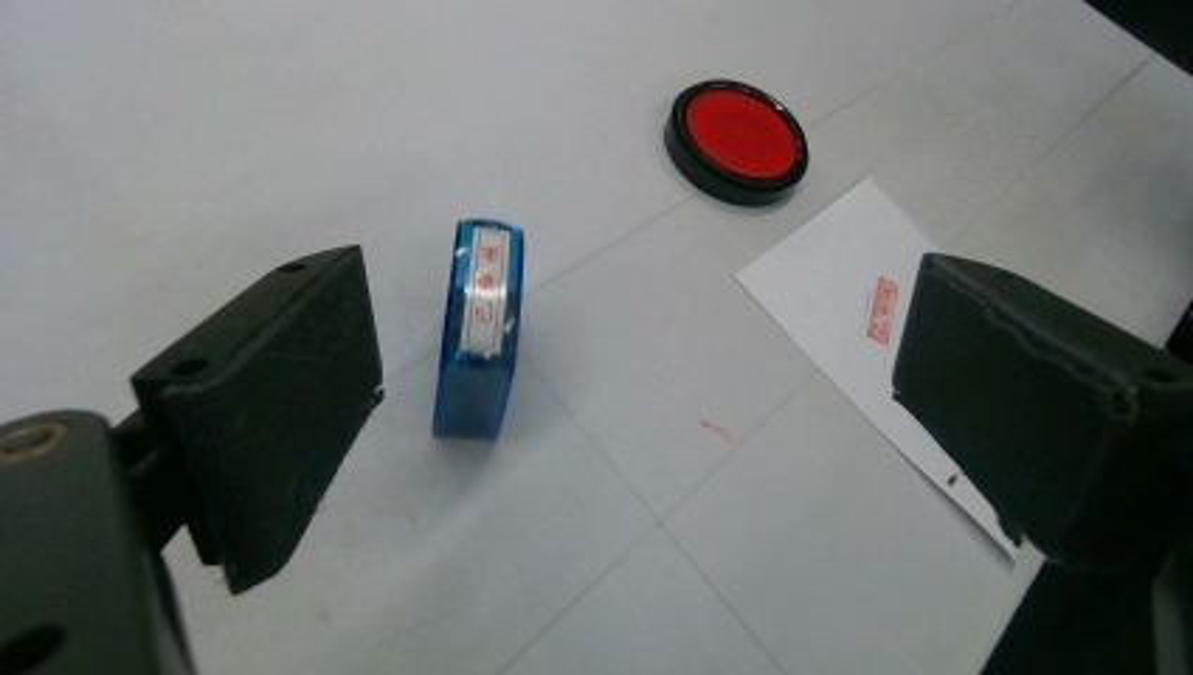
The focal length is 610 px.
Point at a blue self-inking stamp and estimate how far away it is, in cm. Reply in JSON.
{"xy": [482, 316], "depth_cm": 16.6}
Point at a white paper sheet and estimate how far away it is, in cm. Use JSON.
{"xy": [831, 282], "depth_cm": 26.7}
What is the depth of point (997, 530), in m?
0.23
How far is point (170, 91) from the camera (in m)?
0.23
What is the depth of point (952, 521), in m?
0.23
